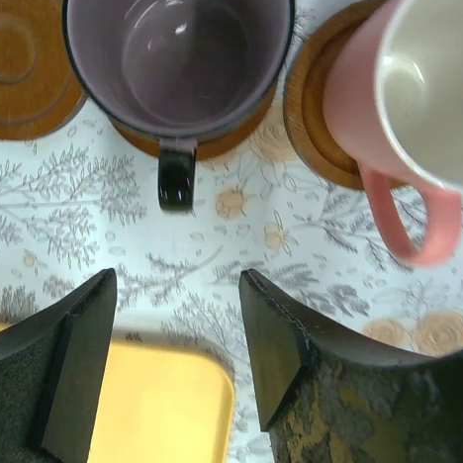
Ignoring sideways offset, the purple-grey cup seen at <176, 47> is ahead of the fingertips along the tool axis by 14.4cm.
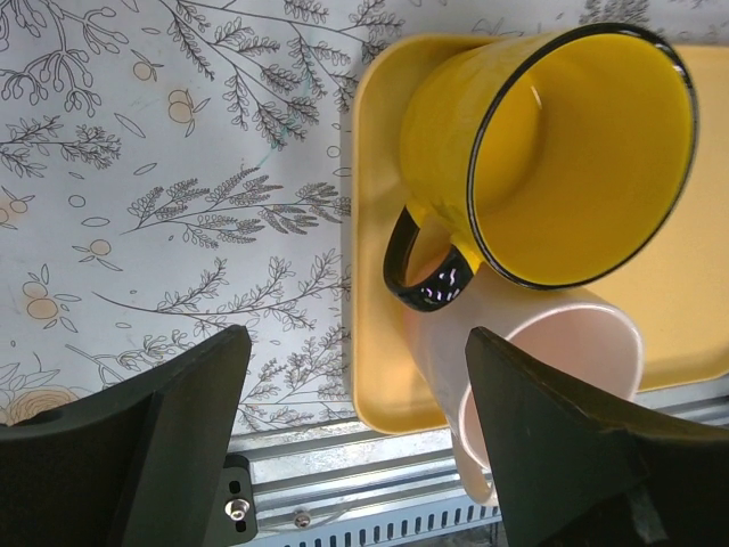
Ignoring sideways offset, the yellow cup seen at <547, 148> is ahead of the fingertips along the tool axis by 10.8cm.
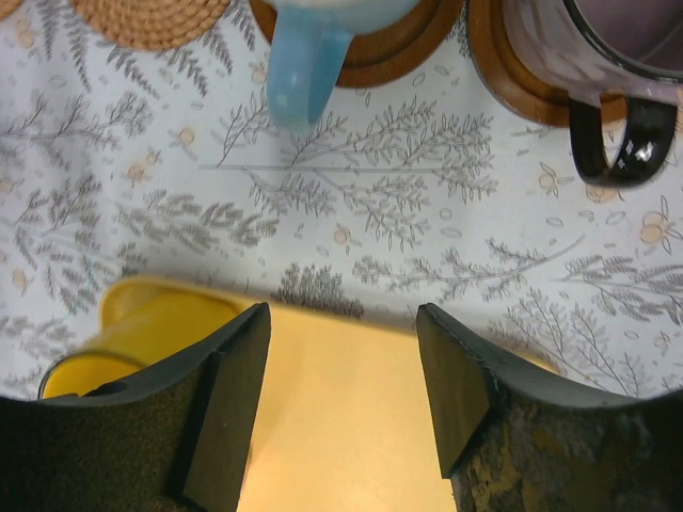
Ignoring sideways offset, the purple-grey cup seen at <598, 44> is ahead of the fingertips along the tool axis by 4.2cm.
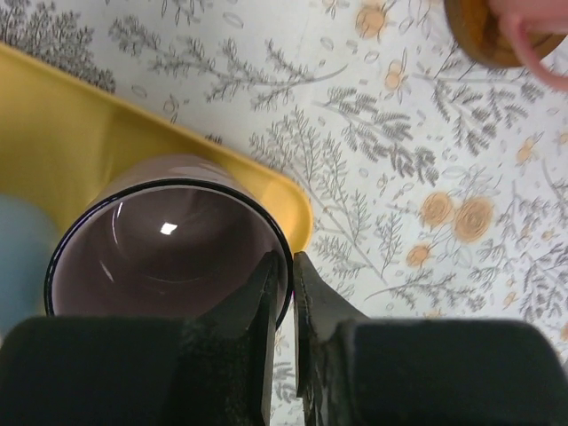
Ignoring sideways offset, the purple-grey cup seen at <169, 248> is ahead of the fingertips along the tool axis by 2.6cm.
